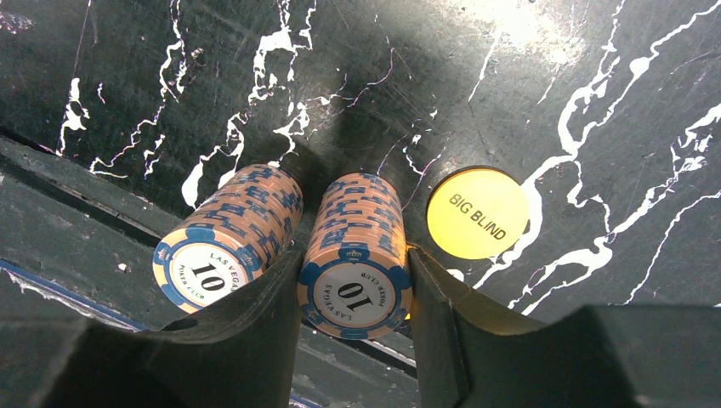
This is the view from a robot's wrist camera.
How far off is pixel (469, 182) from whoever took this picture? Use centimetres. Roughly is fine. 17 centimetres
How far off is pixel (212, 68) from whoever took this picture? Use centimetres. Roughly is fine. 16 centimetres
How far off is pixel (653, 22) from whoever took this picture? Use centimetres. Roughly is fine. 14 centimetres
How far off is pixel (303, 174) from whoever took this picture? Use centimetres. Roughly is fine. 18 centimetres
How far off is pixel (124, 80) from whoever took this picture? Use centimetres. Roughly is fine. 17 centimetres
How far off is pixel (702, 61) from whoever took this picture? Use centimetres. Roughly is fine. 15 centimetres
